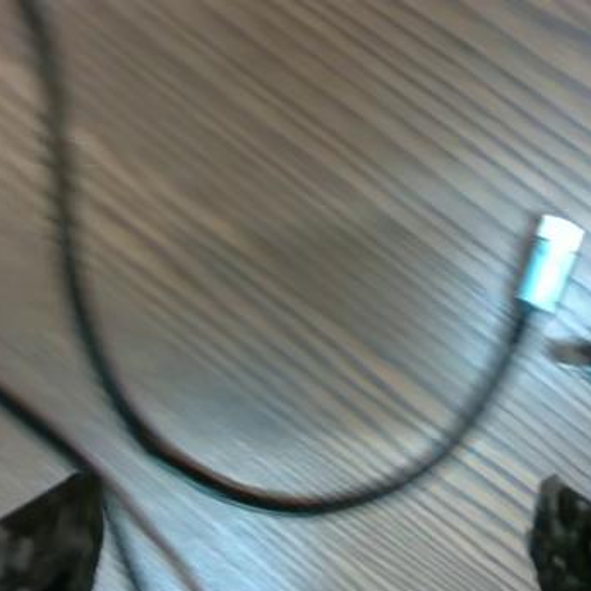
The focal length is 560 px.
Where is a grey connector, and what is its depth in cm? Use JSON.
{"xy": [559, 237], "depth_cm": 18.2}
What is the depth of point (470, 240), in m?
0.185
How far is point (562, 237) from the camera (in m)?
0.182
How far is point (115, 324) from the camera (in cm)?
19.9
